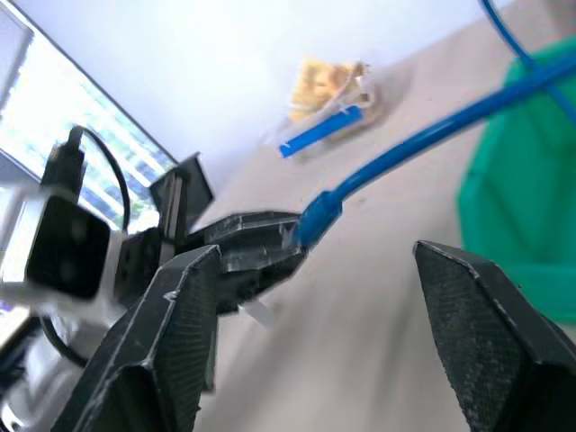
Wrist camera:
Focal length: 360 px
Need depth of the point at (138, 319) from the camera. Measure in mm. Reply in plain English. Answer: Estimated at 64 mm.
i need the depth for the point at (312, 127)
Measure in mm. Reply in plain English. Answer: 556 mm from the camera.
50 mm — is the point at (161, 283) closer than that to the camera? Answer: Nope.
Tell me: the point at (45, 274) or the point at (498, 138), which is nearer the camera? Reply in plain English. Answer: Looks like the point at (45, 274).
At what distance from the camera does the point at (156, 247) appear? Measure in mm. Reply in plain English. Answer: I'd estimate 178 mm.
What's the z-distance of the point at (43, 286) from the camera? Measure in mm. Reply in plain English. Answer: Maybe 142 mm.
